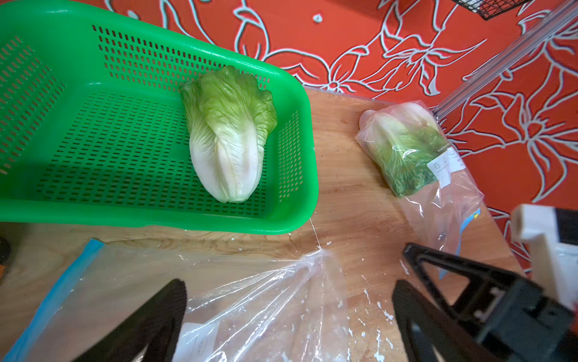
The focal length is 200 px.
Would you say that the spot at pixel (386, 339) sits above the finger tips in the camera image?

no

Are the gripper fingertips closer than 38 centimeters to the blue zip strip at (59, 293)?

yes

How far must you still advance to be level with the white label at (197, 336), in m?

0.068 meters

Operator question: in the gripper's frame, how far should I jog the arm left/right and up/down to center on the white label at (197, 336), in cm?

left: 11.0 centimeters, then down: 17.3 centimeters

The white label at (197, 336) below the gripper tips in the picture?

yes

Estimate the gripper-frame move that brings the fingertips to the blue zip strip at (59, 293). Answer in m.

left: 0.243 meters, then down: 0.110 meters, then forward: 0.074 meters

